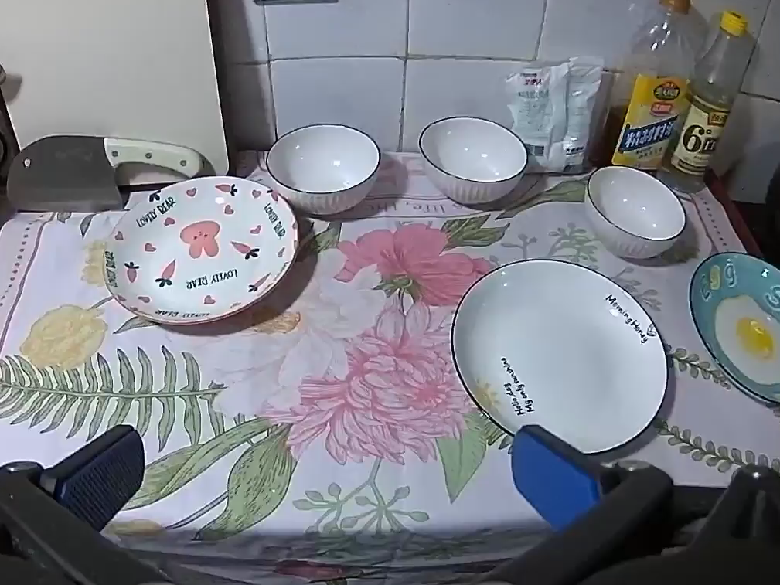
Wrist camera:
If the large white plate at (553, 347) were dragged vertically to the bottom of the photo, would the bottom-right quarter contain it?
Yes.
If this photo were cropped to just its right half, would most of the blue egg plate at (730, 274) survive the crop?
Yes.
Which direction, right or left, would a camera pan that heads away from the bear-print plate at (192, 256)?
Right.
